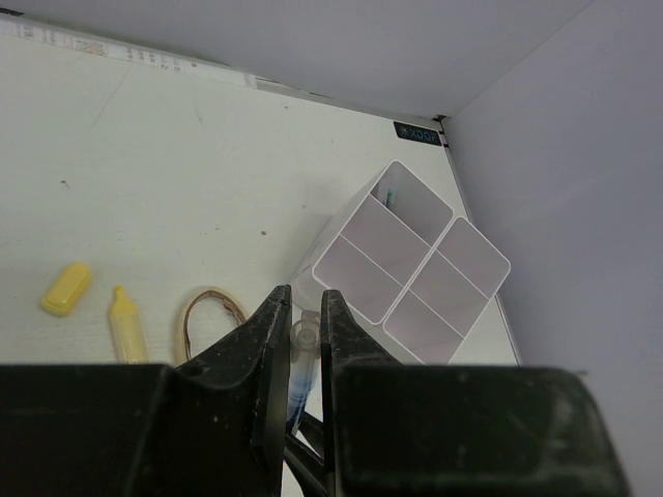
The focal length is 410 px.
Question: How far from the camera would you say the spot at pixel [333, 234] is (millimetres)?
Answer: About 438 mm

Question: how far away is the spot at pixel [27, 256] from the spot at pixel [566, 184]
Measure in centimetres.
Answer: About 69.4 cm

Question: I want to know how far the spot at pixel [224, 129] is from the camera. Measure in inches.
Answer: About 20.0 in

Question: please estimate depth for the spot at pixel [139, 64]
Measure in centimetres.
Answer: About 47.8 cm

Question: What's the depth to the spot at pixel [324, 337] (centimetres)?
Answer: About 9.8 cm

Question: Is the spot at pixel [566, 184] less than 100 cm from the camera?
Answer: Yes

